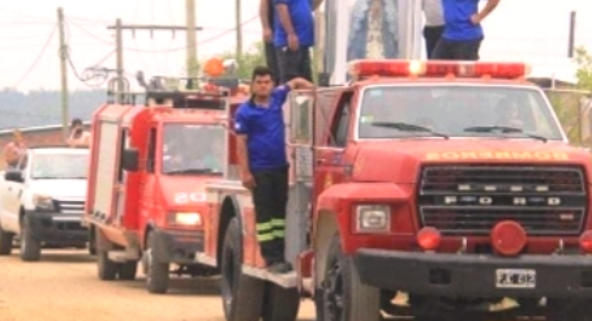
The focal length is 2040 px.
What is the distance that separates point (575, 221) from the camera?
14.7m

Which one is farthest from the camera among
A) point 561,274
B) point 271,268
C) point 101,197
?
point 101,197

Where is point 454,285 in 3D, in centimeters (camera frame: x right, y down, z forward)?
(111, 87, 1432)

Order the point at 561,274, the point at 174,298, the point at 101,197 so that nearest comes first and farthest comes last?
the point at 561,274 → the point at 174,298 → the point at 101,197

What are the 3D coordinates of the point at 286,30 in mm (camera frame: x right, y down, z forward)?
(-86, -1141, 17898)

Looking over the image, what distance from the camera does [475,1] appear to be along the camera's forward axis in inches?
691

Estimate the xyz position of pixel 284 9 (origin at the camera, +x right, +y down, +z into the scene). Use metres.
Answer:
(-0.10, -1.32, 17.90)

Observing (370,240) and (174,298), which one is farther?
(174,298)

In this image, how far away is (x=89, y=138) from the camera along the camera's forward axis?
32255mm

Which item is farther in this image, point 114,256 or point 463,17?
point 114,256

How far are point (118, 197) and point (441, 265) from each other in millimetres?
11987

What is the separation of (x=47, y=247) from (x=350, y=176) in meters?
17.5

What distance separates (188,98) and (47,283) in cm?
298

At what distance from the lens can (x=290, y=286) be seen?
16633 millimetres

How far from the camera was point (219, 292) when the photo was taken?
23740 millimetres

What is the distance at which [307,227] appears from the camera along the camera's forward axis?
16.6m

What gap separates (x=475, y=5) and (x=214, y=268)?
5006 millimetres

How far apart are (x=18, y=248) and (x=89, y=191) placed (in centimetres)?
818

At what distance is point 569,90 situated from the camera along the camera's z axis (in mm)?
16295

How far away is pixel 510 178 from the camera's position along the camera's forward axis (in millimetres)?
14560

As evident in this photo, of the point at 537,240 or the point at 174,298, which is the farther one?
the point at 174,298

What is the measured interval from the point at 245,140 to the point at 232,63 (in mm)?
6133

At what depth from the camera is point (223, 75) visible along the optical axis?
22.5 metres
